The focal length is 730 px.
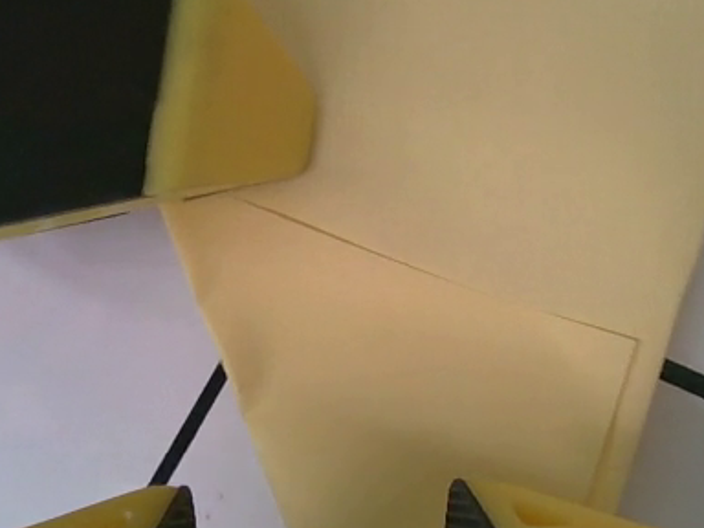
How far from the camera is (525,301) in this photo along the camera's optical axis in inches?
4.70

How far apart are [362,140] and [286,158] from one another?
1.5cm

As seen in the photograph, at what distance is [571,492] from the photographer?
11.4 centimetres

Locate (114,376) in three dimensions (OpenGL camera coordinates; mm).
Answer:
(-55, -26, -164)

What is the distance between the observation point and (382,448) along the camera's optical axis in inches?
4.80

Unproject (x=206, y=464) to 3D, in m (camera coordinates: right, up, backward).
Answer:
(-0.031, -0.042, -0.151)

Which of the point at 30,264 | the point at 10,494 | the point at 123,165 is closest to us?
the point at 123,165

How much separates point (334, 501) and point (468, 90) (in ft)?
0.244

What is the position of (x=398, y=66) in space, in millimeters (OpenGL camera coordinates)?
(8, 35, -131)

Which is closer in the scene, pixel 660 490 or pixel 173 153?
pixel 173 153

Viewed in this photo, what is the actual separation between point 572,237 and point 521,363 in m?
0.022

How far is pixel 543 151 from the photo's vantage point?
0.123 m

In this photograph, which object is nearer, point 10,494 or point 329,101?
point 329,101

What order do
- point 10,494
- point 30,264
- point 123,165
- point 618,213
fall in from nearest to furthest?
point 123,165
point 618,213
point 10,494
point 30,264

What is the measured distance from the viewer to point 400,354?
0.405 feet

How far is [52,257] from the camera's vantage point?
0.180 m

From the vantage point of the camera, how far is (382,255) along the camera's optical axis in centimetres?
12.6

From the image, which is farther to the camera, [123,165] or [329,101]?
[329,101]

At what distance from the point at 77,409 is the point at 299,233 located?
7.5 centimetres

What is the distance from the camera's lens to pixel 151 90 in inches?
3.69

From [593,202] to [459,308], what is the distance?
1.09 inches

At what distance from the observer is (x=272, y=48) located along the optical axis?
11.3cm

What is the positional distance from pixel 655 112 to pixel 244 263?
0.244ft
